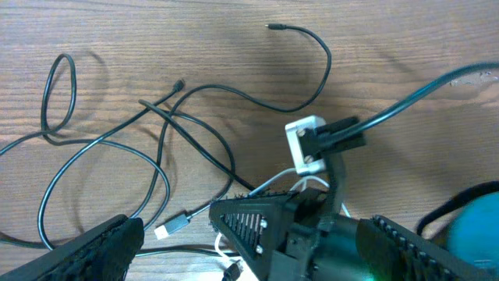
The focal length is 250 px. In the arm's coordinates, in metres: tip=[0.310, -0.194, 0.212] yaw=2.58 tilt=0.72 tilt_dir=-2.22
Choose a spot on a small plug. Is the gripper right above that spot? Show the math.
Small plug: pixel (276, 26)
Going straight down, the gripper lands at: (237, 218)
Error right in the picture ≈ 0.053 m
Error up in the picture ≈ 0.264 m
Picture right, in the arm's axes = (cos(yaw), sin(yaw)) = (cos(2.58), sin(2.58)) = (-0.846, 0.533)
Picture up, in the arm's axes = (-sin(yaw), cos(yaw)) = (-0.533, -0.846)
Move = error right × picture right + error up × picture up = 0.053 × (-0.846, 0.533) + 0.264 × (-0.533, -0.846) = (-0.186, -0.195) m
New position = tip + move = (0.310, -0.194) + (-0.186, -0.195) = (0.124, -0.389) m
Length of the move = √((-0.186)² + (-0.195)²) = 0.269 m
Lined up (within 0.02 m)? 0.269 ≥ 0.02, so no
